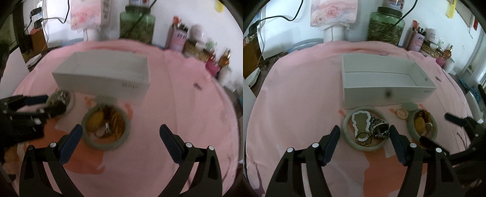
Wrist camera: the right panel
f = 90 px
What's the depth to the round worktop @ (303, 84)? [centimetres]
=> 15.7 centimeters
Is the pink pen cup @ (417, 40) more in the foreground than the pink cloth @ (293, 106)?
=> No
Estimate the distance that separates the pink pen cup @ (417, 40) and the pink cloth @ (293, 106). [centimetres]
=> 44.7 centimeters
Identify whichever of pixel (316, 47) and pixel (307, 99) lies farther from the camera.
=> Pixel (316, 47)
